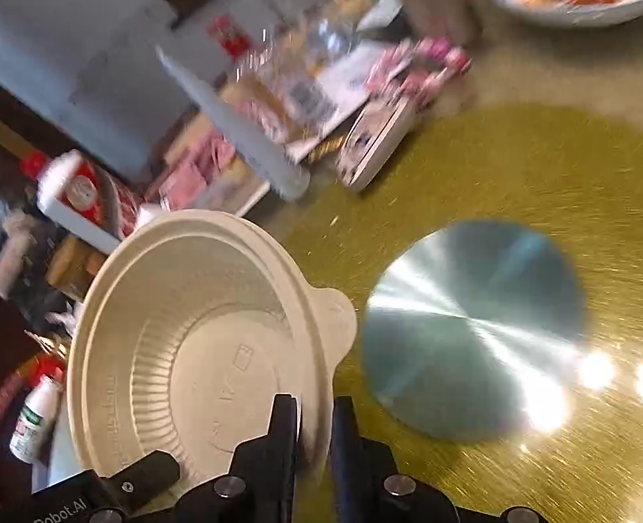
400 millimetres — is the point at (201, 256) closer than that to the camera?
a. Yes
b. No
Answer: a. Yes
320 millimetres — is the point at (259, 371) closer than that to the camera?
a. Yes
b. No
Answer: a. Yes
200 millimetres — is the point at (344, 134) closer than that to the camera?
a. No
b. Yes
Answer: a. No
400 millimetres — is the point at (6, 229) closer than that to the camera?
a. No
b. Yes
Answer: a. No
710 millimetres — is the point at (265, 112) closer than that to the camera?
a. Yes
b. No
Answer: a. Yes
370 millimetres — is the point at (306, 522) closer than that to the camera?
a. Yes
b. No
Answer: a. Yes
